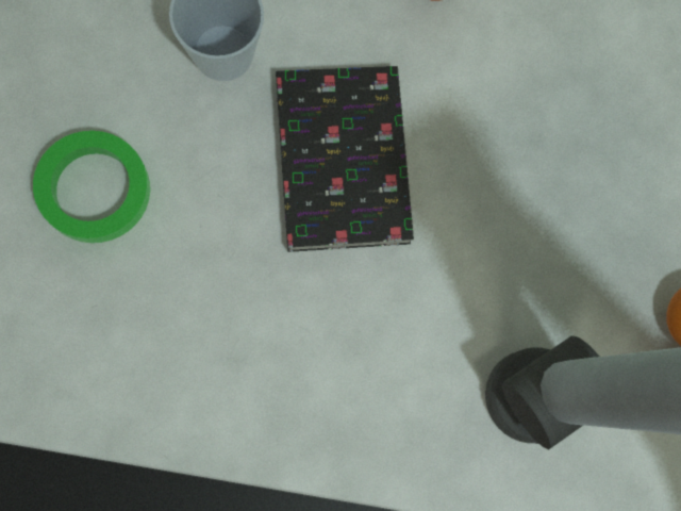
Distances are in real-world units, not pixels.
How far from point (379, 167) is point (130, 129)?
261 millimetres

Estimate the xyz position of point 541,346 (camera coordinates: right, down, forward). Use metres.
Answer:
(0.207, 0.094, 0.949)

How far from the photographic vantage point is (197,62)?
0.930m

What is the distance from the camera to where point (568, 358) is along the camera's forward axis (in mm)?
813

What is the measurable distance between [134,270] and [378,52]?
0.346m

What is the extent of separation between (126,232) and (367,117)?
27.3 centimetres

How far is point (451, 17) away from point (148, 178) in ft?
1.217

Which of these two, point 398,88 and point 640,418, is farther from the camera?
point 398,88

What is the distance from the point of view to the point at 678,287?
969 millimetres

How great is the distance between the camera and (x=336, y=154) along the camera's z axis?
949mm

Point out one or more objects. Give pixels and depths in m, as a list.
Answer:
- cup [218, 34]: 0.987 m
- book [343, 159]: 0.948 m

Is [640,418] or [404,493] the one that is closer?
[640,418]

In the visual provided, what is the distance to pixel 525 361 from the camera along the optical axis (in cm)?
91.0

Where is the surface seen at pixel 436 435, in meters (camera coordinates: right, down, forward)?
(0.097, 0.181, 0.927)

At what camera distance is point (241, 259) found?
3.111 feet

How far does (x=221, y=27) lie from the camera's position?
0.989 meters

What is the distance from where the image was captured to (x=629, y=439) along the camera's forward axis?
937 millimetres
